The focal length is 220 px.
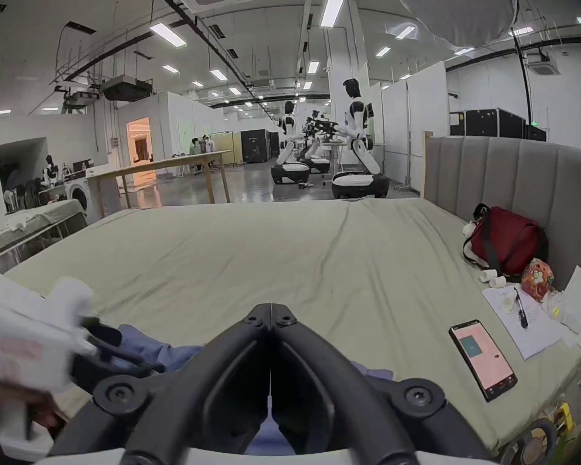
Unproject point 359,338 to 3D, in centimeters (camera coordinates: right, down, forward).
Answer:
(11.8, 17.8, 32.9)

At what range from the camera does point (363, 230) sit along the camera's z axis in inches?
29.31

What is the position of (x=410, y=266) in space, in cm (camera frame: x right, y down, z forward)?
(31.0, 9.2, 50.4)

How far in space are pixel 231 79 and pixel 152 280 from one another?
9.108m

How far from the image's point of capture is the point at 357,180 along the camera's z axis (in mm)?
2443

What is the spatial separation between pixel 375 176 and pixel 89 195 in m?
3.547

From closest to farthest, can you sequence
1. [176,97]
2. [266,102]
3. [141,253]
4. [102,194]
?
[141,253] < [102,194] < [176,97] < [266,102]

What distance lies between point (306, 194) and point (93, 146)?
25.202ft

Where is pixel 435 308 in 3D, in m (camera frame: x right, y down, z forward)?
(0.293, 0.156, 0.360)

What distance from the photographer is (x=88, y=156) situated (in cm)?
487.7

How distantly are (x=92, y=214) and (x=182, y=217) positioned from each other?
7.174ft

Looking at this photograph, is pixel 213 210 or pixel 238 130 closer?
pixel 213 210

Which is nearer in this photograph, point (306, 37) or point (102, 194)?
point (102, 194)

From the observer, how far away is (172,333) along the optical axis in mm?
333

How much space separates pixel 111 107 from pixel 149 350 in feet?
29.395

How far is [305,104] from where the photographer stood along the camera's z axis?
732.5cm

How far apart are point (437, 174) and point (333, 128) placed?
156.6cm

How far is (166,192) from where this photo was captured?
15.172 ft

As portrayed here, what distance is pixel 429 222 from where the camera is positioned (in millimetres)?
748

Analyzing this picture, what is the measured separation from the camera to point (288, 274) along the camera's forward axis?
1.710 ft

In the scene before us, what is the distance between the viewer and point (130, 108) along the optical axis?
5345mm

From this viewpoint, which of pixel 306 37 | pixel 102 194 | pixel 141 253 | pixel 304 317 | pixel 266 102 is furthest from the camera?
pixel 266 102

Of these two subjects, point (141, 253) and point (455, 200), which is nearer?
point (141, 253)
